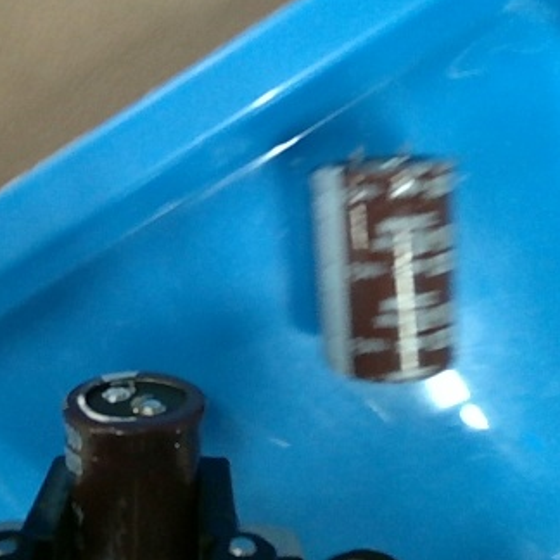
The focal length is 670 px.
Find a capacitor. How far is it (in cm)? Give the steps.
Pixel: (132, 424)
Endpoints: (78, 523), (196, 523)
Size in the image = 196 - 78 = 118 px
Real size: about 2.4 cm
Distance from the camera = focal length * real size / size in the image = 670 * 2.4 / 118 = 13.6 cm
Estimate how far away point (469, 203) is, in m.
0.16
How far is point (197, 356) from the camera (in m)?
0.17
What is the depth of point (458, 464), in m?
0.18
